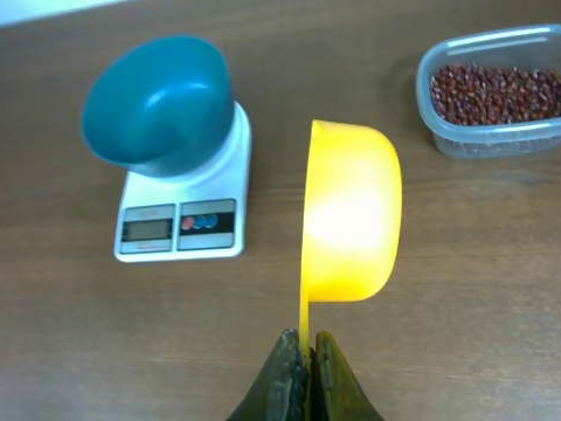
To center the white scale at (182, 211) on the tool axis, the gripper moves 14.7 cm left and 10.8 cm down.
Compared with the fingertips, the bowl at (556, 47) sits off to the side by 23.8 cm right.
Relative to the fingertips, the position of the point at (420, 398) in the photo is lower.
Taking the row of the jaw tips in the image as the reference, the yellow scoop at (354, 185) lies above it.
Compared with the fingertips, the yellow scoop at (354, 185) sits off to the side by 1.2 cm right.
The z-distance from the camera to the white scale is 42.9 cm.
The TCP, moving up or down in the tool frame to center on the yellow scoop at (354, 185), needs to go 3.5 cm up.
